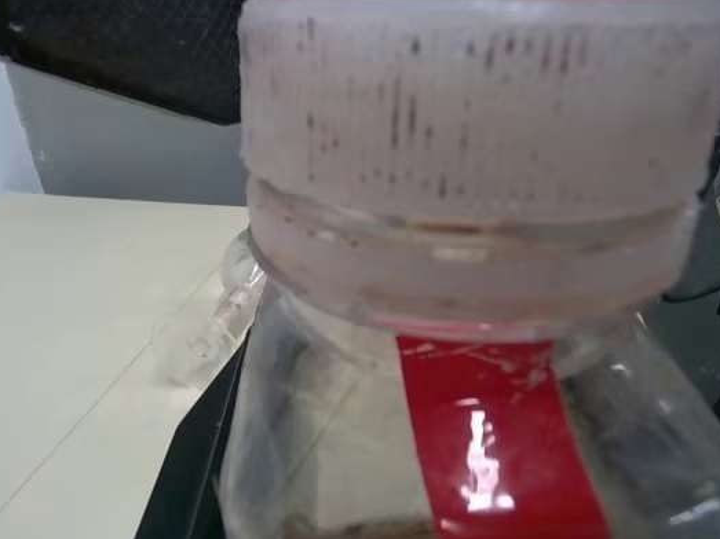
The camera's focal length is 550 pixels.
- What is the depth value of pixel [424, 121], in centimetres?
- 6.1 cm
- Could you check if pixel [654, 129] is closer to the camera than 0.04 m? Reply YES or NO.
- NO
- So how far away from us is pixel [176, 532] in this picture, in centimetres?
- 5.9 cm
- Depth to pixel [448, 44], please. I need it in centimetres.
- 5.7 cm
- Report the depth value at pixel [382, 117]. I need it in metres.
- 0.063 m
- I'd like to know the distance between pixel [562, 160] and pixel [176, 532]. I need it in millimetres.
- 60 mm
